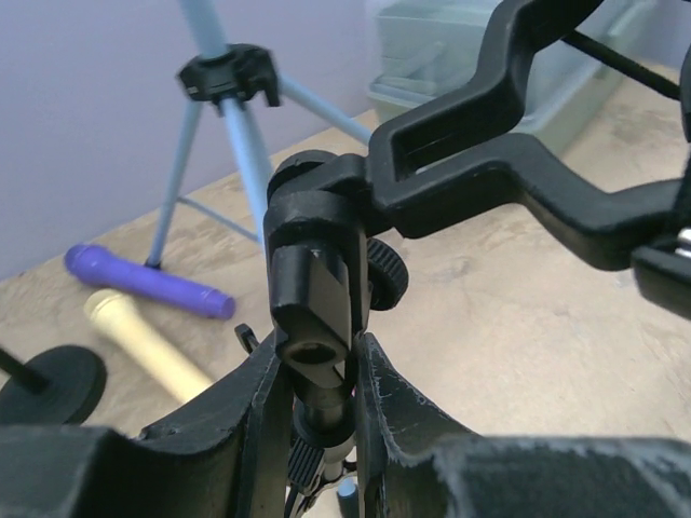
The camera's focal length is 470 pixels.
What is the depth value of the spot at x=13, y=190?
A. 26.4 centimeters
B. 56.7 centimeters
B. 56.7 centimeters
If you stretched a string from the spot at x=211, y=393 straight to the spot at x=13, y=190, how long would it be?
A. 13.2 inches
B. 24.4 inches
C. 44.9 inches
B. 24.4 inches
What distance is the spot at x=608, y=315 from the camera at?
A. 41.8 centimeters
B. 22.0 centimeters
A. 41.8 centimeters
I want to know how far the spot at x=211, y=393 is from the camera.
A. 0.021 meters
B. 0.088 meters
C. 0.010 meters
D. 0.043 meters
B. 0.088 meters
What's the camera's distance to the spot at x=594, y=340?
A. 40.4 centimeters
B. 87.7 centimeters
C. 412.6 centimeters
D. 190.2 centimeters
A. 40.4 centimeters
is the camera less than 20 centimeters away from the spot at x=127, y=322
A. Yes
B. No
B. No
